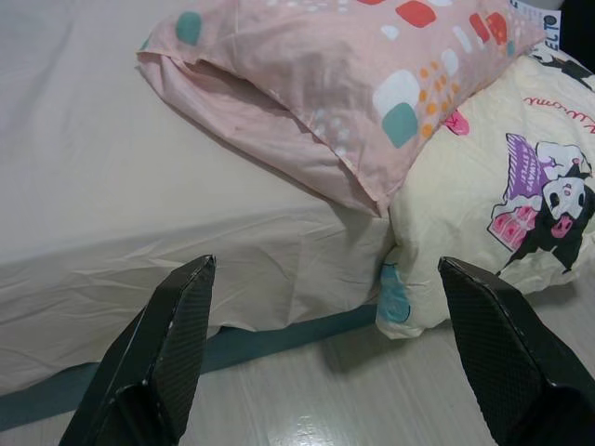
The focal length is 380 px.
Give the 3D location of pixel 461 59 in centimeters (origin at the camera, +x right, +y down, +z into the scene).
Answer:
(20.4, -21.5, 50.0)

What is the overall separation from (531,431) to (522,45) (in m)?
0.828

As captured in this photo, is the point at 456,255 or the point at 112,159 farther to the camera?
the point at 456,255

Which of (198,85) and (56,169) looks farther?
(198,85)

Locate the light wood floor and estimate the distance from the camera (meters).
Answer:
(316, 409), 0.705 meters

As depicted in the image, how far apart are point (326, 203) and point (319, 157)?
5.6cm

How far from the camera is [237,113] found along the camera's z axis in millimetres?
487

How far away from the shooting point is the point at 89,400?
62mm

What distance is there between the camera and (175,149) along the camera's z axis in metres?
0.456

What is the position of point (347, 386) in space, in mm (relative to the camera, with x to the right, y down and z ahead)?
(74, 345, 743)

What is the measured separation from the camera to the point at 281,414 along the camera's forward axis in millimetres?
688

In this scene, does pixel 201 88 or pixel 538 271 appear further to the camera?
pixel 538 271

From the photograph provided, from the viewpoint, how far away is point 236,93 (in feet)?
1.664

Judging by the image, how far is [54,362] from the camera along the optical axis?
0.448 metres

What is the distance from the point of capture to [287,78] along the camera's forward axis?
454mm

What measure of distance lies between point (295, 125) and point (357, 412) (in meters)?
0.570

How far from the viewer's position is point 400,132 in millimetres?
417

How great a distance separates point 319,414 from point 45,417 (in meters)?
0.485
